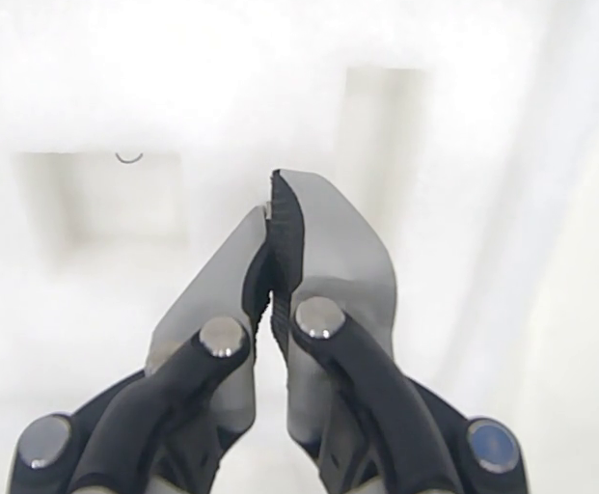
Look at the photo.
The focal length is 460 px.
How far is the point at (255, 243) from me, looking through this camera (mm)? It's roughly 110 mm from the lens.
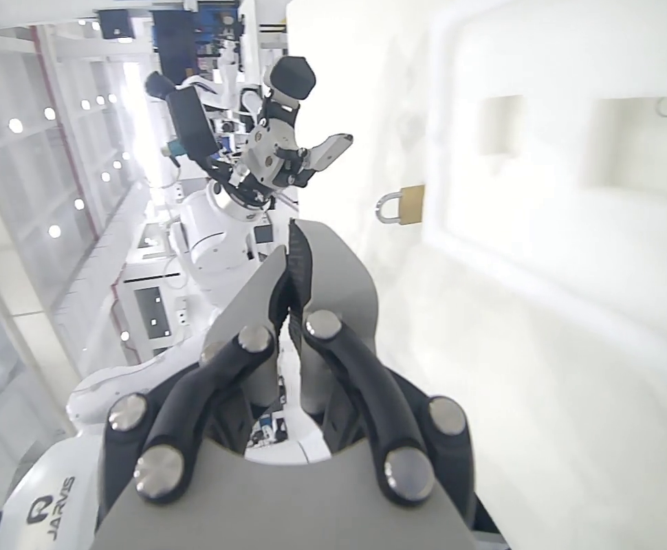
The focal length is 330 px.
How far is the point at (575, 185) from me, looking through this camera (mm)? It's roughly 218 mm from the lens.
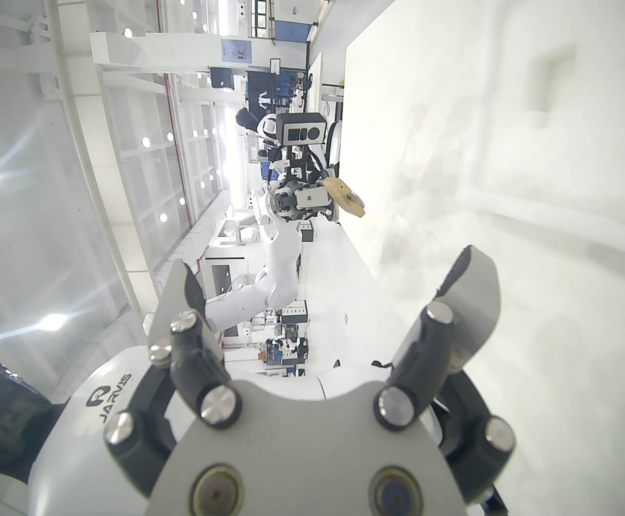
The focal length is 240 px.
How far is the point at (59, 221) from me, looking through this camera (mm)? It's roughly 2884 mm from the lens.
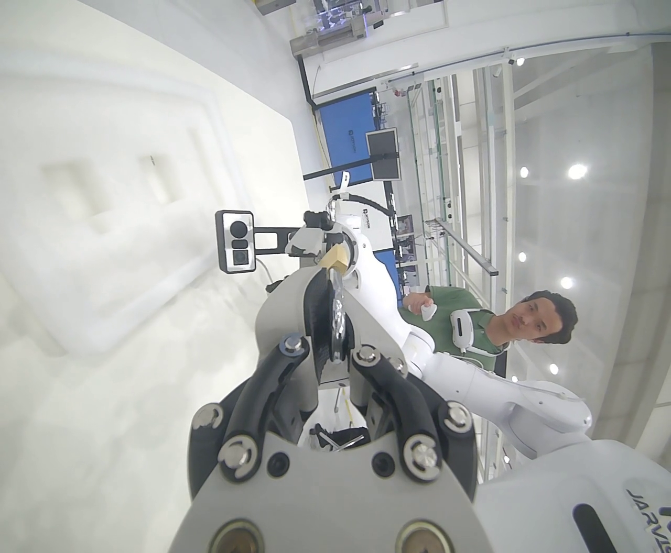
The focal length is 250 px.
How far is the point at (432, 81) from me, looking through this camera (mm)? It's roughly 4041 mm from the lens.
